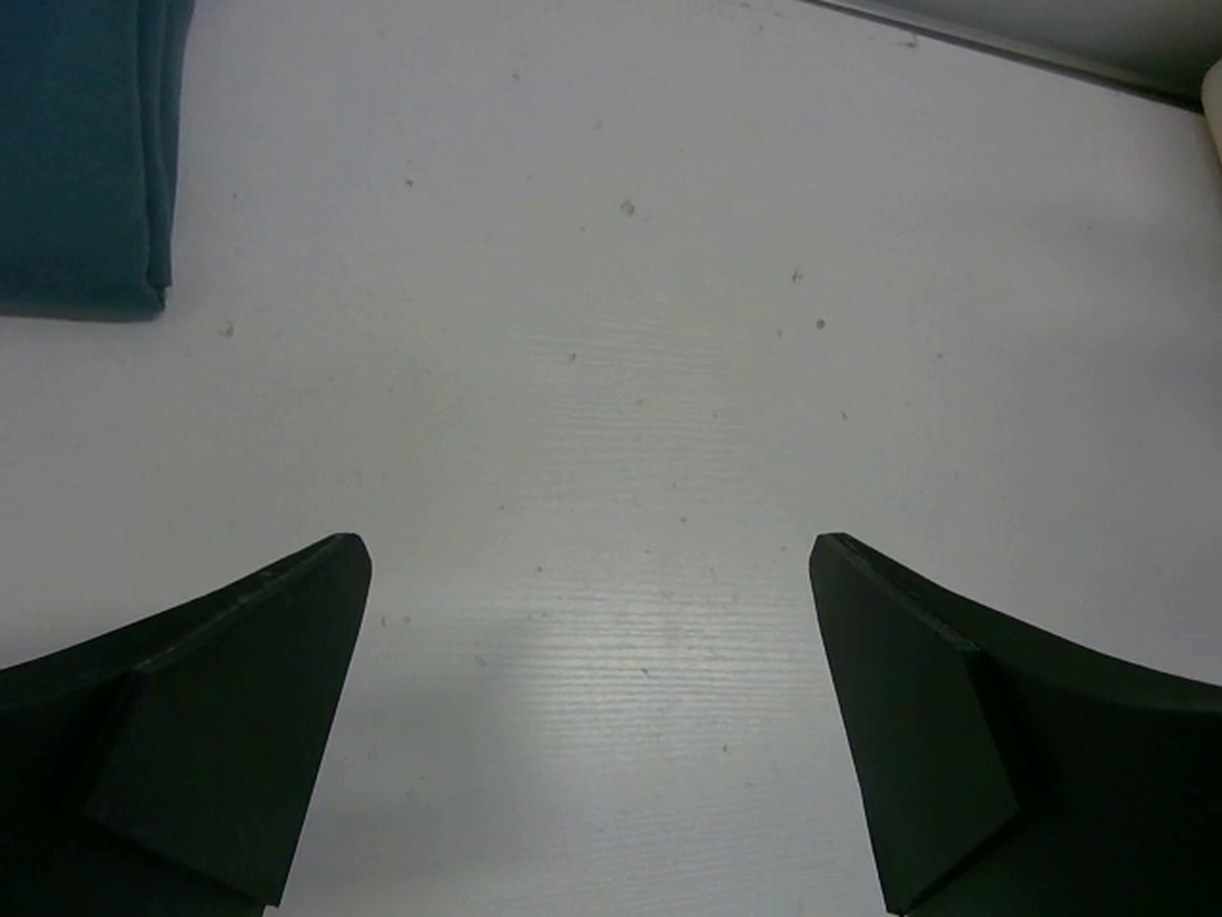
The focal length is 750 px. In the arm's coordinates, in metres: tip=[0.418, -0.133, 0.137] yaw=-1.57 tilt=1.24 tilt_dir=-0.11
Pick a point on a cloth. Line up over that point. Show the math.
Cloth: at (90, 67)
Spot straight below the gripper: (486, 632)
Error right in the picture ≈ -0.151 m
Error up in the picture ≈ 0.180 m
Picture right, in the arm's axes = (cos(yaw), sin(yaw)) = (cos(-1.57), sin(-1.57)) = (0.001, -1.000)
Picture up, in the arm's axes = (-sin(yaw), cos(yaw)) = (1.000, 0.001)
Move = error right × picture right + error up × picture up = -0.151 × (0.001, -1.000) + 0.180 × (1.000, 0.001) = (0.180, 0.151) m
New position = tip + move = (0.418, -0.133) + (0.180, 0.151) = (0.598, 0.018) m
Distance to move = √(0.180² + 0.151²) = 0.235 m
Lined up already (within 0.02 m)? 0.235 ≥ 0.02, so no
